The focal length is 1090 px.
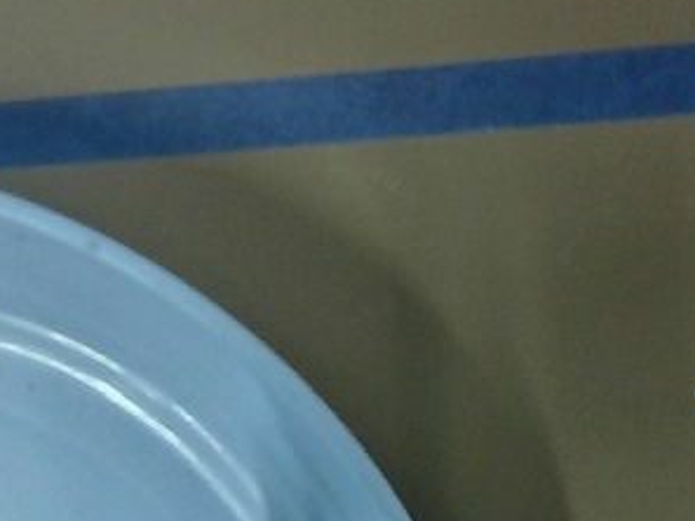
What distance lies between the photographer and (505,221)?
16.6cm

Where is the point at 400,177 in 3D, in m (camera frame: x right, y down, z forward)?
(0.008, -0.012, 0.166)

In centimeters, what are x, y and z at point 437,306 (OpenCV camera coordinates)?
(1.4, 0.7, 16.9)

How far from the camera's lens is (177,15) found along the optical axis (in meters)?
0.17

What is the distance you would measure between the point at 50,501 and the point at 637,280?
0.10 m

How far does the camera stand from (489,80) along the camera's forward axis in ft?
0.54

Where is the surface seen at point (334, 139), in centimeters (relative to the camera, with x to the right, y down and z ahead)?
(-0.2, -1.8, 16.6)

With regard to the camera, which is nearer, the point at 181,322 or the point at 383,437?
the point at 181,322

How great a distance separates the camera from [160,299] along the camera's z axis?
14.7 centimetres

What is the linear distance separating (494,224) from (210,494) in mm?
62

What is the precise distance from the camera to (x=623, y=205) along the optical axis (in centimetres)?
16.5

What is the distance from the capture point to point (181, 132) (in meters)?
0.17

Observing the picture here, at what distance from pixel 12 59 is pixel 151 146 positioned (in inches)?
0.96

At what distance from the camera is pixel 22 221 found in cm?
14.6

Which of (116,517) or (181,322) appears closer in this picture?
(181,322)

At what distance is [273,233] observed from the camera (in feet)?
0.55

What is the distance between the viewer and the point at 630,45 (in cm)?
16.2

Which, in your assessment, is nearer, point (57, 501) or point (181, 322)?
point (181, 322)

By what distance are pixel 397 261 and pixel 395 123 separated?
21mm

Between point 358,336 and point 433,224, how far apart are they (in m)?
0.02
